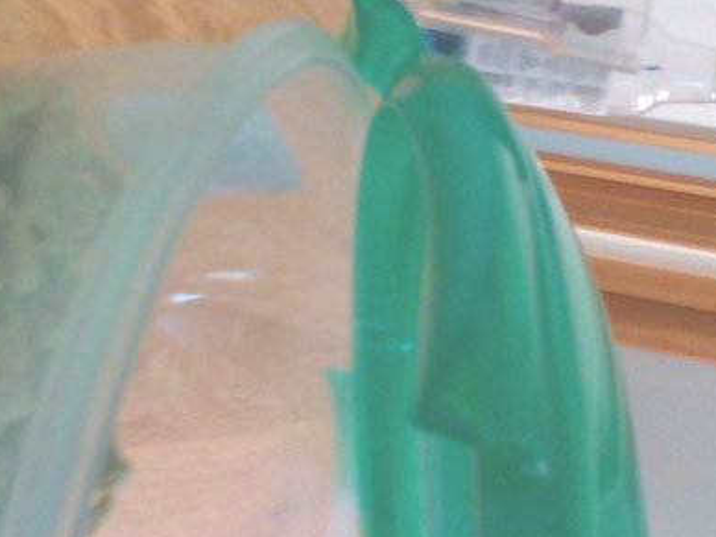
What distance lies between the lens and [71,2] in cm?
25.6

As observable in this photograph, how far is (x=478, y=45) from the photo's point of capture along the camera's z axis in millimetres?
678

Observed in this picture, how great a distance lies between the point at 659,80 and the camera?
685mm

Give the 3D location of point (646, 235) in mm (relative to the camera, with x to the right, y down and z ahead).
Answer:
(583, -68, 2293)

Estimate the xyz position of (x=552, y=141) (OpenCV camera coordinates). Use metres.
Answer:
(0.392, -0.257, 2.265)

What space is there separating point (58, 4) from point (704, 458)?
225.6 cm

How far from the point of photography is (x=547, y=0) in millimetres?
599

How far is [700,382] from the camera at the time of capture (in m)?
2.379

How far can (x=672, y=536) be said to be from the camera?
2.285m

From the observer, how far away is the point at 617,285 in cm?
247.4

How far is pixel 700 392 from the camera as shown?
2371mm

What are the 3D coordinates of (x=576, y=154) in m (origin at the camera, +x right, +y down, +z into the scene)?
(0.447, -0.235, 2.303)

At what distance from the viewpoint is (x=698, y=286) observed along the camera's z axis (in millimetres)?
2402
